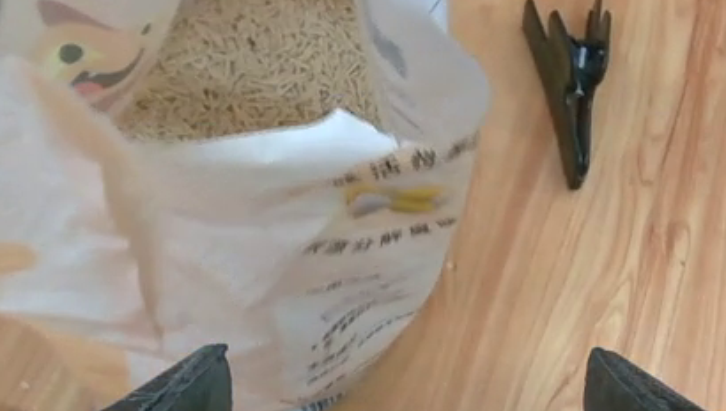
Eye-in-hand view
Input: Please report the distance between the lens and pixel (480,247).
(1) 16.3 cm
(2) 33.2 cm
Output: 2
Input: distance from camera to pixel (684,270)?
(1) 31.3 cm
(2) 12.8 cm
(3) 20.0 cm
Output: 1
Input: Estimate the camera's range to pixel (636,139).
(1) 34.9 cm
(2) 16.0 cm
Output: 1
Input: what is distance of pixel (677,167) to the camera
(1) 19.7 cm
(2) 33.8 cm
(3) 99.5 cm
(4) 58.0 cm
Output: 2
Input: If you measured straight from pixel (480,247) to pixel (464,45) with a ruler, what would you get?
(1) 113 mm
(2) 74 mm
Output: 1
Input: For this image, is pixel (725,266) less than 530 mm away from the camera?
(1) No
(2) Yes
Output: 2
